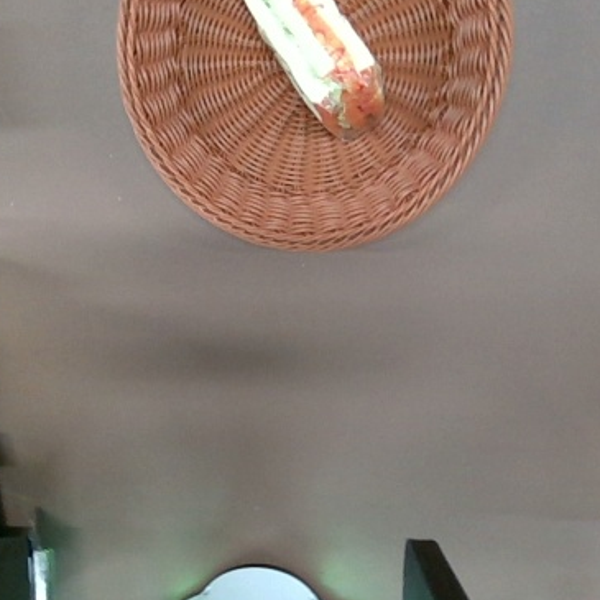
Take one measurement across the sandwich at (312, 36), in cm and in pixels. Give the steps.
Real span: about 5.4 cm
Opposite edges: (278, 60), (343, 16)
Span in pixels = sqrt((343 - 278)^2 + (60 - 16)^2) = 78 px
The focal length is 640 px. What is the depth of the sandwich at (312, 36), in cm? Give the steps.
Distance = focal length * real span / span in pixels = 640 * 5.4 / 78 = 44.3 cm
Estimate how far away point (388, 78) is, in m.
0.517
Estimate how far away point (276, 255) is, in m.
0.589
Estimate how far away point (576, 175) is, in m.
0.536
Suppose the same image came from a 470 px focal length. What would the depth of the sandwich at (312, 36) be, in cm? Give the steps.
Distance = focal length * real span / span in pixels = 470 * 5.4 / 78 = 32.5 cm
